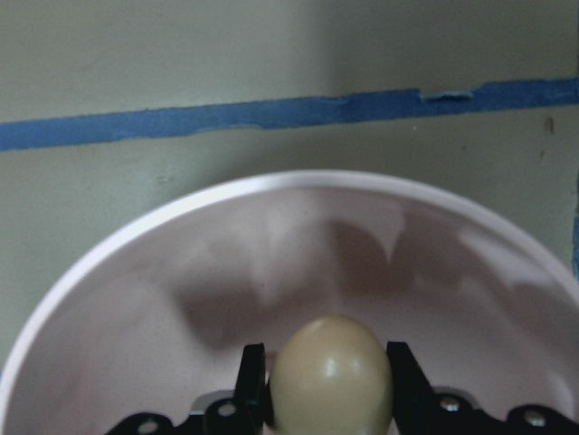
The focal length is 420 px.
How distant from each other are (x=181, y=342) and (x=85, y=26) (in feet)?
0.383

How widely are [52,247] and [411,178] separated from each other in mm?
135

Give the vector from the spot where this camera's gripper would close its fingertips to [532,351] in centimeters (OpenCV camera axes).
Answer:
(8.3, -0.5, 0.6)

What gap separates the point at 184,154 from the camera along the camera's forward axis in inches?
5.90

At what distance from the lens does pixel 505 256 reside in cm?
15.7

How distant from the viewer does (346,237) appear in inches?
6.04

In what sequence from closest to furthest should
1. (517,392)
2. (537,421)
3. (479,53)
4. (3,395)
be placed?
(537,421)
(3,395)
(479,53)
(517,392)

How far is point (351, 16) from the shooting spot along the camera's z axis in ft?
0.466

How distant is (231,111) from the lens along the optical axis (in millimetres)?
147

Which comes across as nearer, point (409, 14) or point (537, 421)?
point (537, 421)

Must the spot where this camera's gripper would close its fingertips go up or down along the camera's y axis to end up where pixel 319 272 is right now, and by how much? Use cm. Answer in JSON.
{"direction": "up", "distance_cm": 3.8}

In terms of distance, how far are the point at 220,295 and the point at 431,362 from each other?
8.5cm

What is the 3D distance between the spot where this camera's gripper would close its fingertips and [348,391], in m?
0.033

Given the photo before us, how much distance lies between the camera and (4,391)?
0.405 feet

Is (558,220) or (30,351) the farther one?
(558,220)

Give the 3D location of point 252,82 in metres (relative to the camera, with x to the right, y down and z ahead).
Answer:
(-0.014, -0.047, 0.146)

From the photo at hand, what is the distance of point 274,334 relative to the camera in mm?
161

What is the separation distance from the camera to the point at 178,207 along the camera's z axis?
0.150 meters

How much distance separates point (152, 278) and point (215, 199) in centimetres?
3.8

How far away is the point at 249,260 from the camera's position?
154 mm

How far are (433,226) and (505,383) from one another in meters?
0.075

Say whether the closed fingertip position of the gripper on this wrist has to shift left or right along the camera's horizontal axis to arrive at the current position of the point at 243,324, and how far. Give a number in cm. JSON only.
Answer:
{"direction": "left", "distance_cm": 3.1}

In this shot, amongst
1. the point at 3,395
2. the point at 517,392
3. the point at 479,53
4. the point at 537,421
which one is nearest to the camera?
the point at 537,421

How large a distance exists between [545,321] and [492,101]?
86 mm

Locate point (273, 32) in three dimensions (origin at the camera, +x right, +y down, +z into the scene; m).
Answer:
(-0.006, -0.063, 0.142)

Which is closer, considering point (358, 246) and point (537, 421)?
point (537, 421)

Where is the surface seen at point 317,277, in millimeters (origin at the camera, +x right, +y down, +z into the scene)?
(9, 22, 156)
